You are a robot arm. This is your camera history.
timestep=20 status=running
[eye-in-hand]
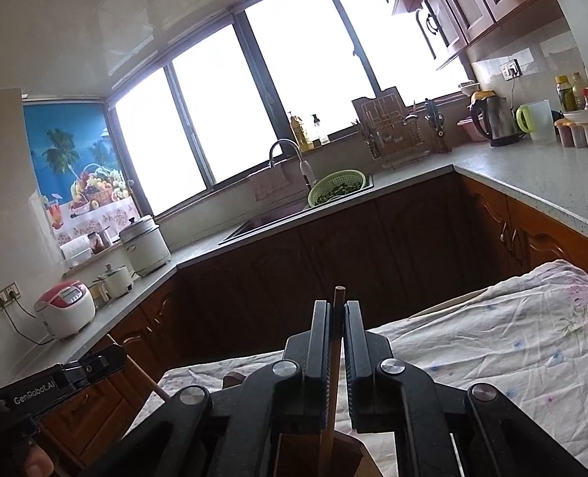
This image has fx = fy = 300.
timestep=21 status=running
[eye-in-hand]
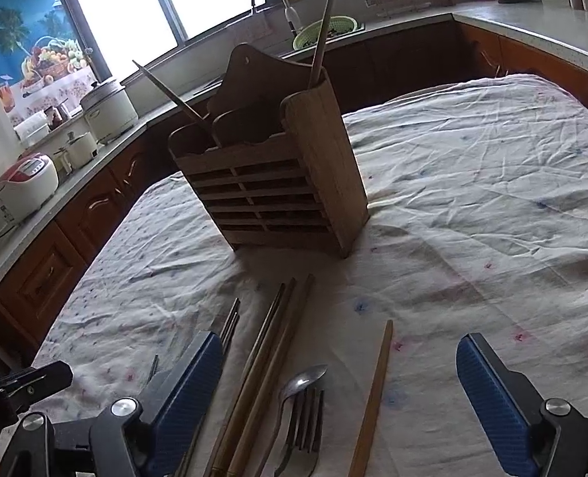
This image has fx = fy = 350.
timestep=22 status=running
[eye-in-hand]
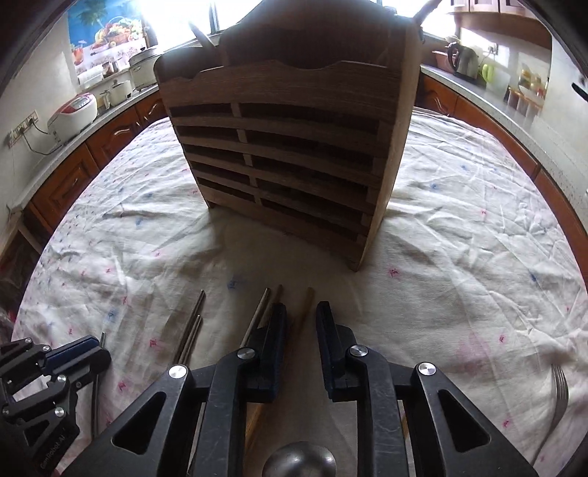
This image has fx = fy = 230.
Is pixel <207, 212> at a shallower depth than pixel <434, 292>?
No.
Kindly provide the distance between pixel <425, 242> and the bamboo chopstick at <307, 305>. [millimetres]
The vector from pixel <425, 242> to the bamboo chopstick at <307, 305> has a length of 98 mm.
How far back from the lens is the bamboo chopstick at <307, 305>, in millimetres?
From the lens, the bamboo chopstick at <307, 305> is about 128 mm away.
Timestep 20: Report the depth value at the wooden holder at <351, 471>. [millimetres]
From the lens, the wooden holder at <351, 471> is about 123 mm away.
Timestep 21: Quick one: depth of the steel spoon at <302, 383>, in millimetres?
The steel spoon at <302, 383> has a depth from the camera of 197 mm.
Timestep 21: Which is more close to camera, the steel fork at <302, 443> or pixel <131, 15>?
Checking the steel fork at <302, 443> against pixel <131, 15>, the one with less depth is the steel fork at <302, 443>.
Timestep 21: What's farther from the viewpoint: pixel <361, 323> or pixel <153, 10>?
Measured from the camera, the farther of pixel <361, 323> and pixel <153, 10> is pixel <153, 10>.
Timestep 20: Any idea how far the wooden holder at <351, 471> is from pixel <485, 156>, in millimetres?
In the real scene, the wooden holder at <351, 471> and pixel <485, 156> are separated by 1145 mm, point to point.
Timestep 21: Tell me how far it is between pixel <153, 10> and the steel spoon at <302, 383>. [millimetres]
distance from pixel <153, 10> to the steel spoon at <302, 383> is roughly 2450 mm
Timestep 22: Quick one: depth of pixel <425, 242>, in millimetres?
The z-distance from the camera to pixel <425, 242> is 148 mm.
